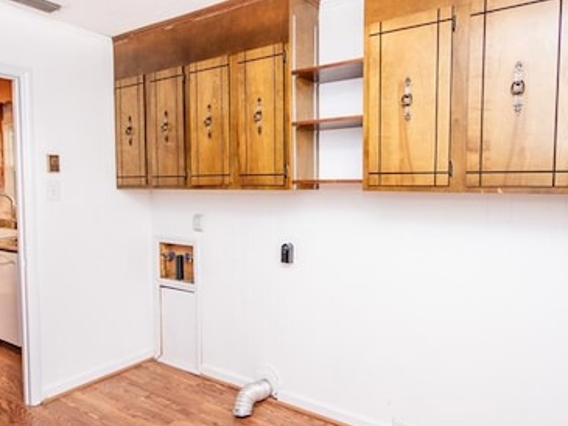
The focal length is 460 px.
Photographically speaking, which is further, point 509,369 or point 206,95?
point 206,95

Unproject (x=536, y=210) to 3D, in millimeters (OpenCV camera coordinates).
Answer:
(1106, -10, 2014)

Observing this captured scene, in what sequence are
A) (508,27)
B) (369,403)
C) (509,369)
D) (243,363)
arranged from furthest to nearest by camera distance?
(243,363), (369,403), (509,369), (508,27)

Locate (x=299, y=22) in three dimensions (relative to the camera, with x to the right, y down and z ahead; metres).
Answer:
(0.08, -1.02, 2.45)

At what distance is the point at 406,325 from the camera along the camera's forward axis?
2.38m

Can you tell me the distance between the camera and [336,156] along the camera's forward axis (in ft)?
8.43

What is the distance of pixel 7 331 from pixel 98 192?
5.20 feet

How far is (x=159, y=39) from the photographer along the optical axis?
295 cm

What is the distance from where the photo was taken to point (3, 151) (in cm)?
446

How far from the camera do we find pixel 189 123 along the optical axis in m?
2.83

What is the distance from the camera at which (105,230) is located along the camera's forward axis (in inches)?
127

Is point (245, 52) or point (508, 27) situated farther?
point (245, 52)

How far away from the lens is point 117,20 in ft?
9.41

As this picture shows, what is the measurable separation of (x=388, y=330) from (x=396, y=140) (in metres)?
1.03

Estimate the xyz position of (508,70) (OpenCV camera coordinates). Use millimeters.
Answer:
(870, -554, 1786)

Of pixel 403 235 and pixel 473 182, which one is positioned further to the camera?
pixel 403 235

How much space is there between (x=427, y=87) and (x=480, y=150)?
1.16 ft

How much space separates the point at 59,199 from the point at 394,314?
2.20 metres

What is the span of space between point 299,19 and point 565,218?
5.31ft

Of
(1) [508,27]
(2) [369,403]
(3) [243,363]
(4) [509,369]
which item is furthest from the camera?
(3) [243,363]

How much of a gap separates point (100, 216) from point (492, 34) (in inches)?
104

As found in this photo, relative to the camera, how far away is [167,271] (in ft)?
11.3

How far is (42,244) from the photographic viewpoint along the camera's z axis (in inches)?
113
